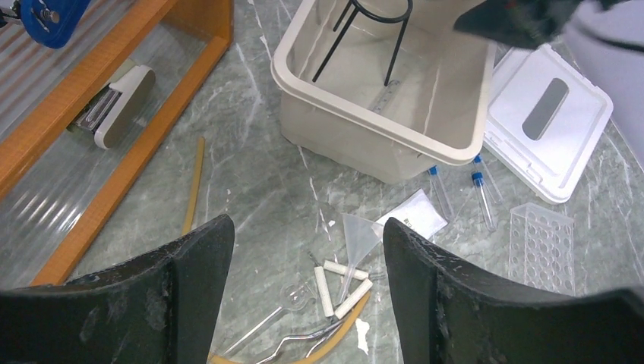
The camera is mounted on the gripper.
greater camera distance (pixel (222, 38), pixel (136, 146))	pixel (222, 38)
which farther pixel (305, 135) or pixel (102, 315)	pixel (305, 135)
depth to pixel (20, 246)	31.4 cm
camera range to pixel (569, 28)	68.8 cm
estimated depth of pixel (281, 201)	39.8 cm
pixel (305, 135)–pixel (20, 246) distance	30.7 cm
